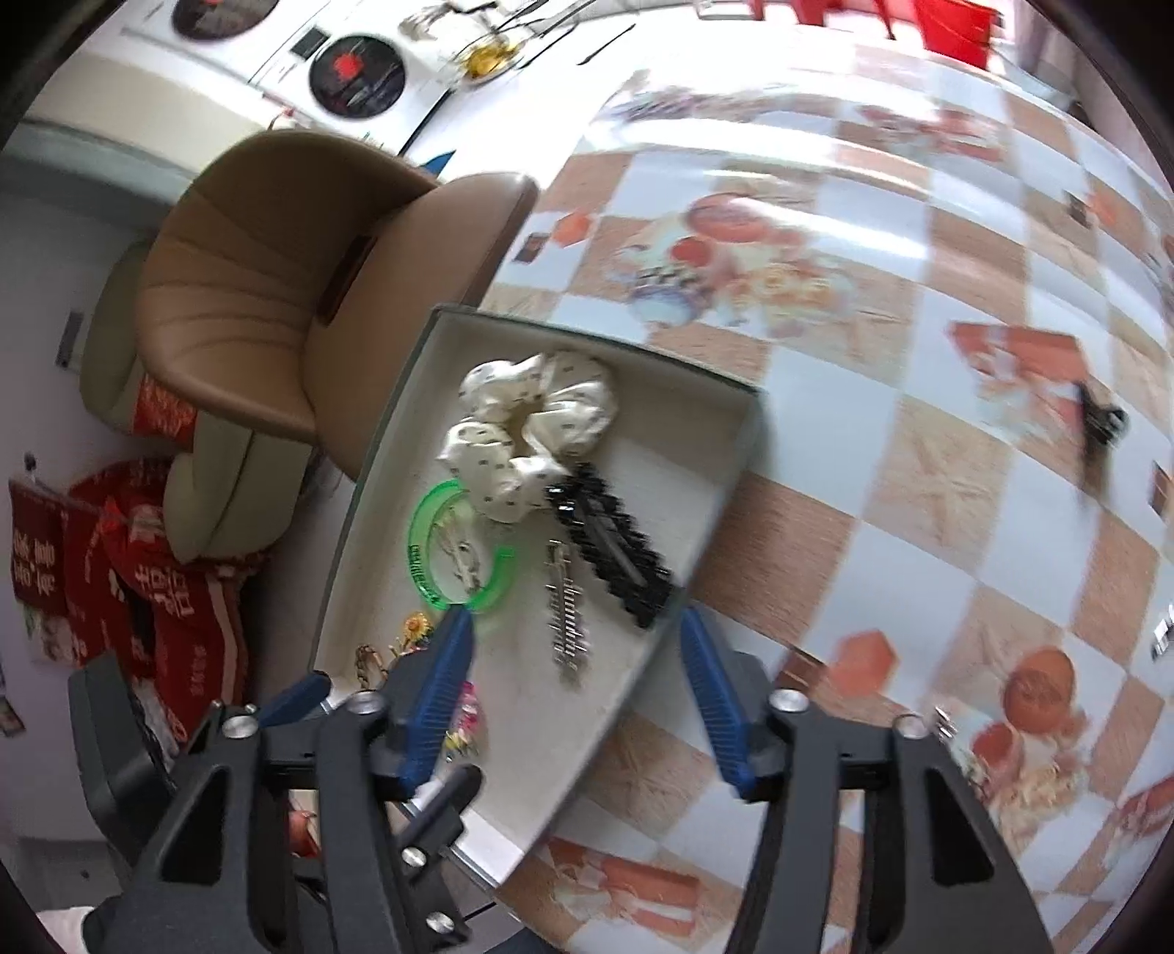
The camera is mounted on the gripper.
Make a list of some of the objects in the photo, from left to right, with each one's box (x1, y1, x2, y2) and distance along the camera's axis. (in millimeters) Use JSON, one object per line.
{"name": "brown leather chair", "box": [136, 130, 538, 478], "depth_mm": 649}
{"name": "white shallow box", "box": [312, 306, 762, 887], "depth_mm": 207}
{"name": "green plastic bracelet", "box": [407, 479, 516, 612], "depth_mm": 266}
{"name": "silver hair clip", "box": [436, 511, 482, 595], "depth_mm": 264}
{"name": "white scrunchie", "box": [439, 351, 618, 523], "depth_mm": 212}
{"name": "black hair clip", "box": [547, 463, 673, 629], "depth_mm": 204}
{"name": "silver hair clip", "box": [547, 540, 588, 679], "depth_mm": 219}

